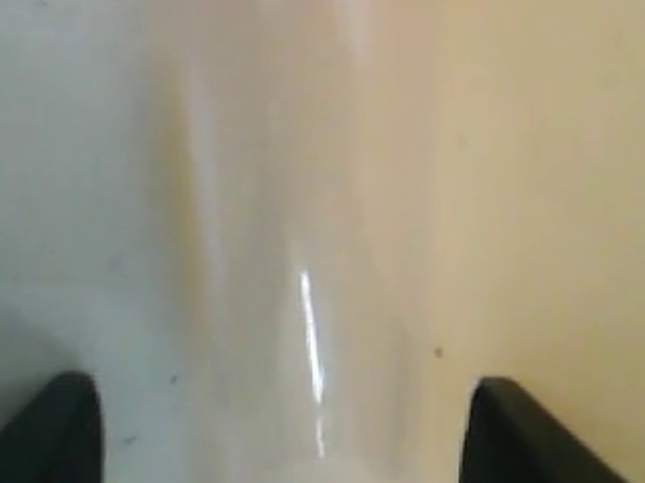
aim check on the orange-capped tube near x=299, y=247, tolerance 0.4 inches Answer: No
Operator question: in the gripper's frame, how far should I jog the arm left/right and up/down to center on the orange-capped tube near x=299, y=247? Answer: Right by 0.1 inches / up by 0.9 inches
